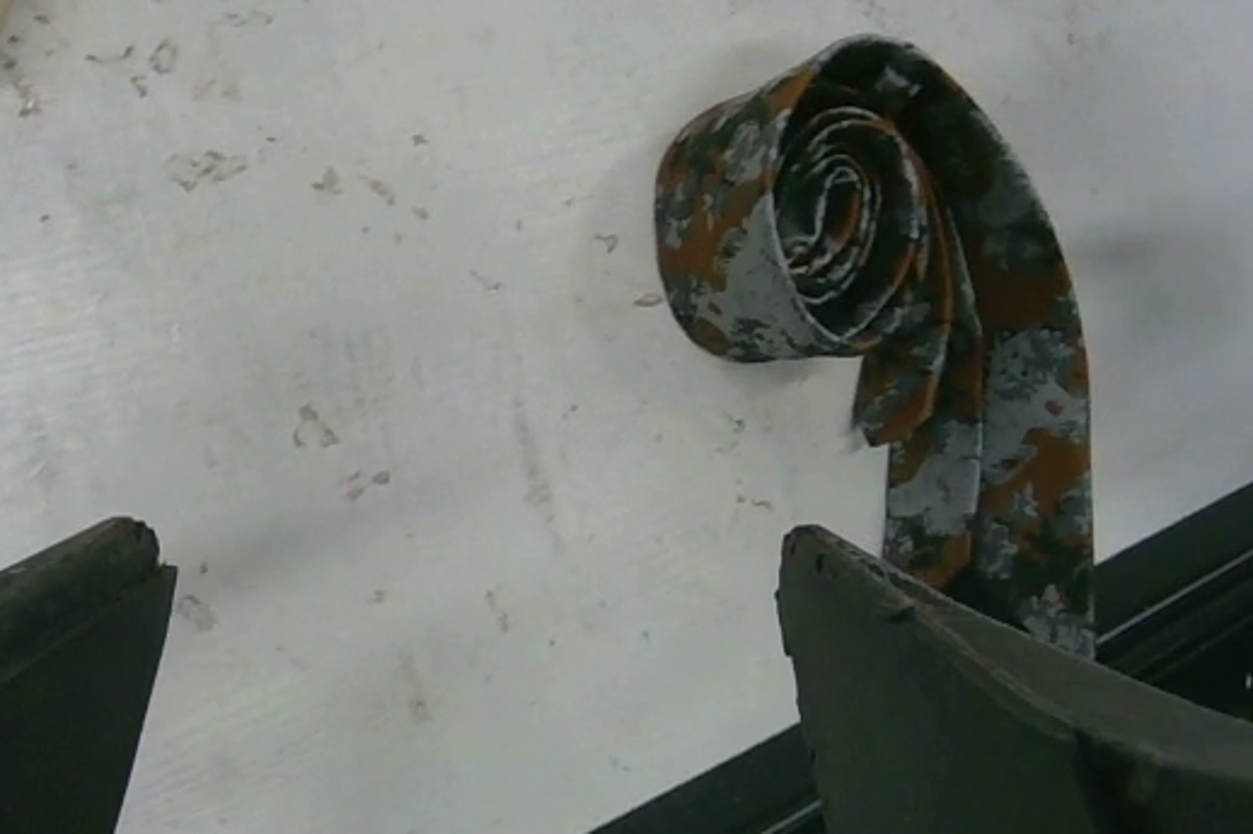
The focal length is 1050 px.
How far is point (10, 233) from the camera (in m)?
0.272
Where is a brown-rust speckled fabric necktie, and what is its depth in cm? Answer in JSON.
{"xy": [852, 223], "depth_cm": 34.4}
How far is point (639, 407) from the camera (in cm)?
34.7
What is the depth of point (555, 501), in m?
0.333
